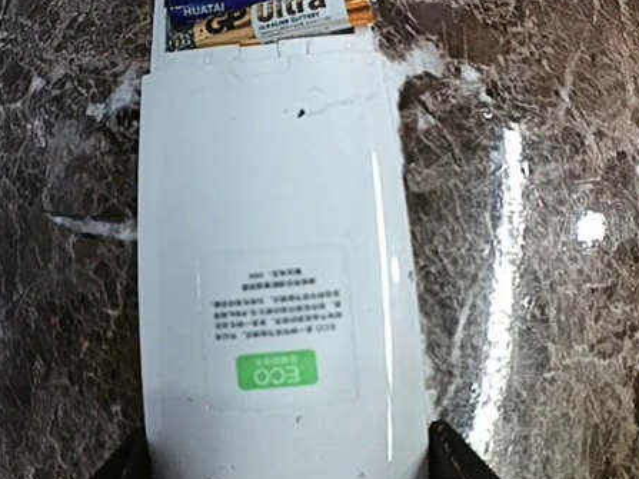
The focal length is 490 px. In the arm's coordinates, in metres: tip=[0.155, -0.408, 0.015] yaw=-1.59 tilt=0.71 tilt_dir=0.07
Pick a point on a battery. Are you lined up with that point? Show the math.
Battery: at (342, 6)
Where the gripper would land if it went straight down: (293, 450)
Offset right in the image: about 0.014 m
Offset up in the image: about 0.095 m
Image right, in the arm's axes = (cos(yaw), sin(yaw)) = (cos(-1.59), sin(-1.59)) = (-0.019, -1.000)
Image up, in the arm's axes = (-sin(yaw), cos(yaw)) = (1.000, -0.019)
Move = offset right * image right + offset up * image up = 0.014 * (-0.019, -1.000) + 0.095 * (1.000, -0.019) = (0.095, -0.016) m
Target = tip + move = (0.155, -0.408) + (0.095, -0.016) = (0.250, -0.424) m
Distance to move = sqrt(0.095^2 + (-0.016)^2) = 0.096 m
Lined up (within 0.02 m)? 0.096 >= 0.02, so no
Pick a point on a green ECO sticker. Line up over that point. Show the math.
Green ECO sticker: at (290, 368)
Where the gripper would land if it went straight down: (293, 450)
Offset right in the image: about 0.001 m
Offset up in the image: about 0.019 m
Image right, in the arm's axes = (cos(yaw), sin(yaw)) = (cos(-1.59), sin(-1.59)) = (-0.019, -1.000)
Image up, in the arm's axes = (-sin(yaw), cos(yaw)) = (1.000, -0.019)
Move = offset right * image right + offset up * image up = 0.001 * (-0.019, -1.000) + 0.019 * (1.000, -0.019) = (0.019, -0.001) m
Target = tip + move = (0.155, -0.408) + (0.019, -0.001) = (0.174, -0.409) m
Distance to move = sqrt(0.019^2 + (-0.001)^2) = 0.019 m
Lined up already (within 0.02 m)? 0.019 < 0.02, so yes
